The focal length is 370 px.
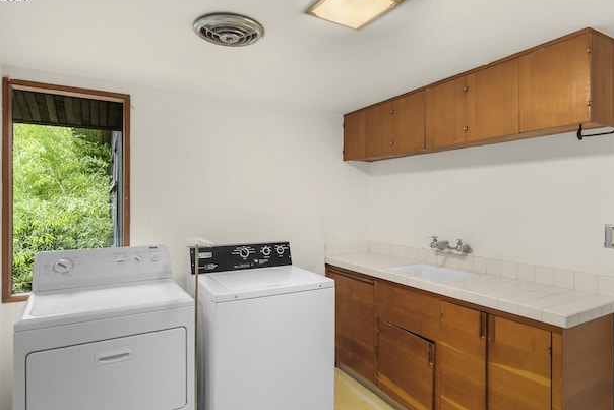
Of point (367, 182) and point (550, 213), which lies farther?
point (367, 182)

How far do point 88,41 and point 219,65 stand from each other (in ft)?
2.27

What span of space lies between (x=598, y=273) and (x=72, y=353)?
2707 mm

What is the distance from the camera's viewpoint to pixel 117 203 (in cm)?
269

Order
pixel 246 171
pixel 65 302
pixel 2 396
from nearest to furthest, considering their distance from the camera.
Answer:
1. pixel 65 302
2. pixel 2 396
3. pixel 246 171

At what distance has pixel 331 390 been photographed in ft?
7.51

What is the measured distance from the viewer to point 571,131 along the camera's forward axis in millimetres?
2125

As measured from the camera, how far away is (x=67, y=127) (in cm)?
252

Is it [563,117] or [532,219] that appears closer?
[563,117]

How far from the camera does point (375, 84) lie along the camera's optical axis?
106 inches

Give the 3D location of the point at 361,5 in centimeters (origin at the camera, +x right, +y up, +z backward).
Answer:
(23, 84, -157)

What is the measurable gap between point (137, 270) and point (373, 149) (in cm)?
207

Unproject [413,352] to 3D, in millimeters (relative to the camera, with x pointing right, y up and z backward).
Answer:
(710, -984, -2473)

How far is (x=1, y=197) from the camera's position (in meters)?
2.23

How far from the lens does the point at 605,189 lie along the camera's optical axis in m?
2.04

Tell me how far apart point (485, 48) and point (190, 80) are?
186cm

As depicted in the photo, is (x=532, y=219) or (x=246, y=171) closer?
(x=532, y=219)

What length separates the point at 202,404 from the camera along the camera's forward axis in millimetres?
2136

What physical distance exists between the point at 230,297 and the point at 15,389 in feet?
3.17

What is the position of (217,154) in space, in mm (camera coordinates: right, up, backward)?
(-718, 405, -2957)

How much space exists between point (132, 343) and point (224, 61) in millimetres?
1620

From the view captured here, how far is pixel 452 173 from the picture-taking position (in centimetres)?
290

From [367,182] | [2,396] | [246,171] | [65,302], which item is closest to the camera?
[65,302]
